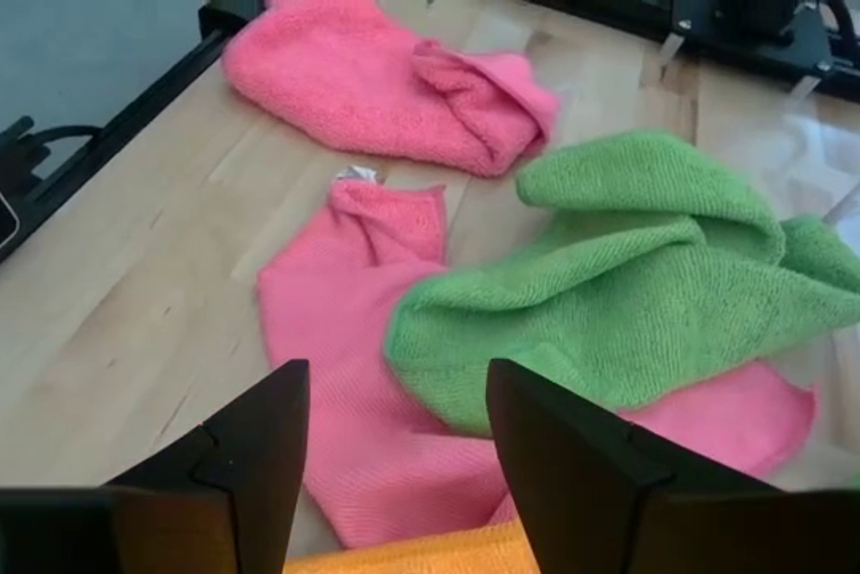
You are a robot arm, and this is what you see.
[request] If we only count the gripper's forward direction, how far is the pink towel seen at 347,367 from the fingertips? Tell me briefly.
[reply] 10.5 centimeters in the pointing direction.
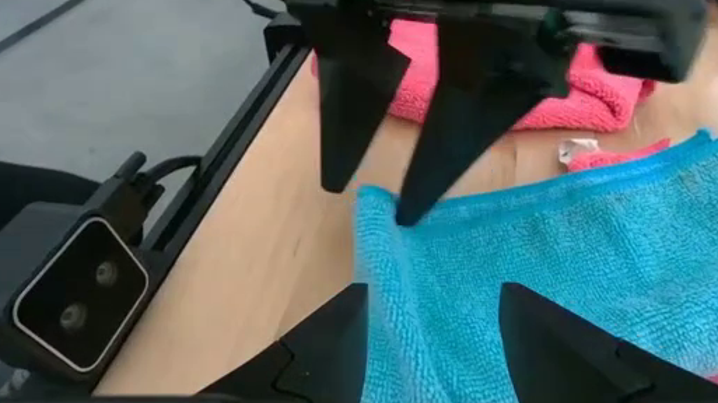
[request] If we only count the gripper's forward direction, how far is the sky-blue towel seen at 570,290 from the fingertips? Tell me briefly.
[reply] 7.0 centimeters in the pointing direction.
